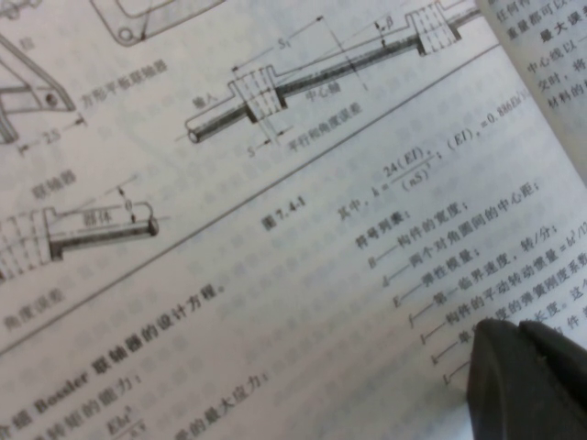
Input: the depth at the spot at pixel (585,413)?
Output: 7.8 cm
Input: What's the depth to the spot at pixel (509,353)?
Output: 9.6 cm
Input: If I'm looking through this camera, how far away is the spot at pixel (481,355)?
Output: 10.7 cm
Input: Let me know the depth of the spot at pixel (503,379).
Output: 8.8 cm
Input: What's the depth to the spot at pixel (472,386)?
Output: 11.3 cm
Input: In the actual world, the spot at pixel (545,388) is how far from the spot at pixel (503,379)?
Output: 0.6 cm
